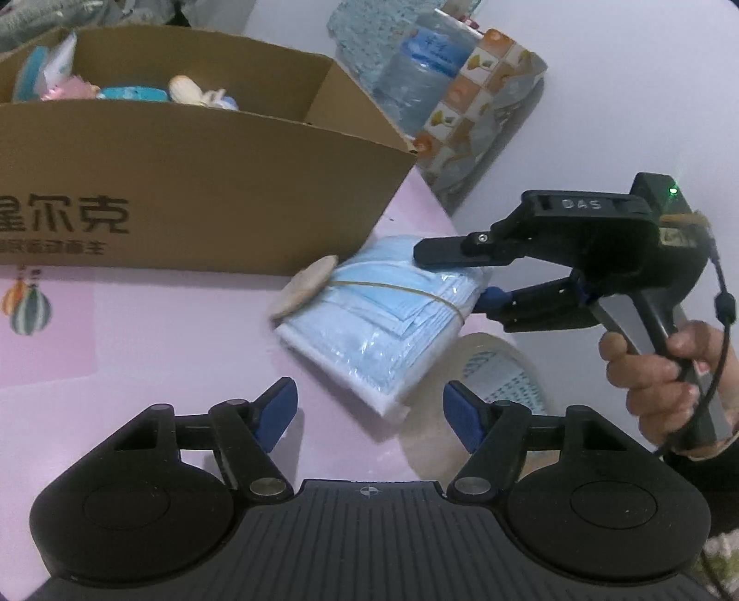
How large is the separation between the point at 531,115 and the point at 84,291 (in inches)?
38.91

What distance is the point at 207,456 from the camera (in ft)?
0.441

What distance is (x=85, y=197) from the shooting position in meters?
0.124

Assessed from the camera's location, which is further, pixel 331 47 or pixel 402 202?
pixel 331 47

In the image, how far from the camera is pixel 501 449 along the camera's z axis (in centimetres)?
7.3

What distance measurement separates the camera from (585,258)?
0.520 feet

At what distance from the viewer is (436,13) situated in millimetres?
697

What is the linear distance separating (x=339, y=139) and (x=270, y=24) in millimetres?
2405

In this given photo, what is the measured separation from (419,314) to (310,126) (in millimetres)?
107

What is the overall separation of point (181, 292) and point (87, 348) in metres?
0.068

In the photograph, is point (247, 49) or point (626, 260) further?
point (247, 49)

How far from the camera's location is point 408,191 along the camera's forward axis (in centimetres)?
41.2

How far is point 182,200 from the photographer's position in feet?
0.502

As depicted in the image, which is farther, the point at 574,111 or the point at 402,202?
the point at 574,111

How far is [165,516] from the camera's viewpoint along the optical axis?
46mm

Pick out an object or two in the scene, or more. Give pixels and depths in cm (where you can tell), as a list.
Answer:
- rubber band (420,292)
- balloon sticker (28,305)
- patterned wrap (485,107): 72.7 cm

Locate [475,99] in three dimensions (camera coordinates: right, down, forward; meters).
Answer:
(0.260, -0.510, 0.724)

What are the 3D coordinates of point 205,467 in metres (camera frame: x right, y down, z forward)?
(-0.074, 0.073, 0.130)
